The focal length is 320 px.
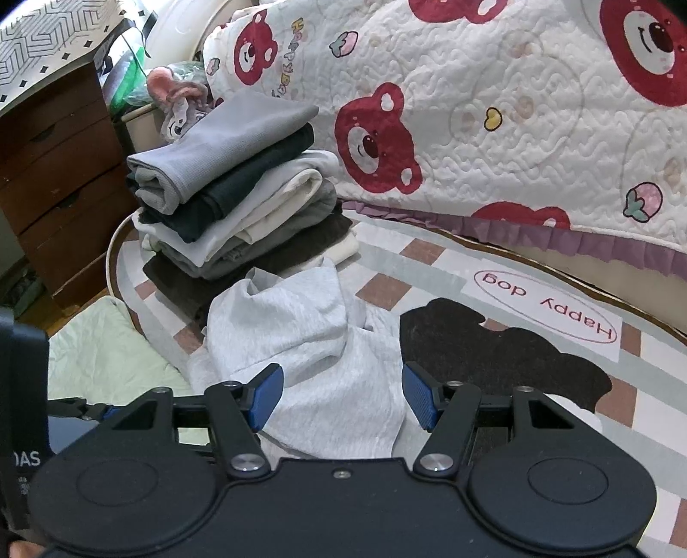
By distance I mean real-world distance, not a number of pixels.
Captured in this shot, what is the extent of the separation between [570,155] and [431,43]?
29.7 centimetres

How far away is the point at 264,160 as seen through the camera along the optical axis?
0.41 meters

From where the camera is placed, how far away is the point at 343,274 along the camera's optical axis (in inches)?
22.26

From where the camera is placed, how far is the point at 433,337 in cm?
43.6

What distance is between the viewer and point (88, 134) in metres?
0.50

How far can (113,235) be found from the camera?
65.5cm

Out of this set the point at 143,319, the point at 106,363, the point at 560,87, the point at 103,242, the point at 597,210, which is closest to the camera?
the point at 560,87

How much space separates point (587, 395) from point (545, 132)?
15.21 inches

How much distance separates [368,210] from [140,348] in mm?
556

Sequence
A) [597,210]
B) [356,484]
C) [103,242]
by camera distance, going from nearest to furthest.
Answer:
[356,484], [597,210], [103,242]

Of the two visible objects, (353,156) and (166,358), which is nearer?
(166,358)

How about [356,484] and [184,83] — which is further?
[184,83]

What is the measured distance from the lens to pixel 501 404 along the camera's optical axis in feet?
0.27

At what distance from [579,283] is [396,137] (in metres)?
0.44

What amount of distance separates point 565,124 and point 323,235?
44.8 cm

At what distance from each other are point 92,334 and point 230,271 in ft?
1.13

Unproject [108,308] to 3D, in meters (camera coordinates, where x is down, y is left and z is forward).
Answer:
(0.021, 0.482, 0.538)

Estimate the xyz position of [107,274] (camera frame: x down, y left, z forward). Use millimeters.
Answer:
(-58, 577, 639)

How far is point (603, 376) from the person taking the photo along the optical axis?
32.7 cm

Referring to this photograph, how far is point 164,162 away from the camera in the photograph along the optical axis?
329 millimetres

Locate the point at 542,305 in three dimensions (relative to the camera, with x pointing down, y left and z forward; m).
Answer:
(0.012, -0.319, 0.442)

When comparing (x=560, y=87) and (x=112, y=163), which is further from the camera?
(x=112, y=163)

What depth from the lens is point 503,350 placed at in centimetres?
39.7
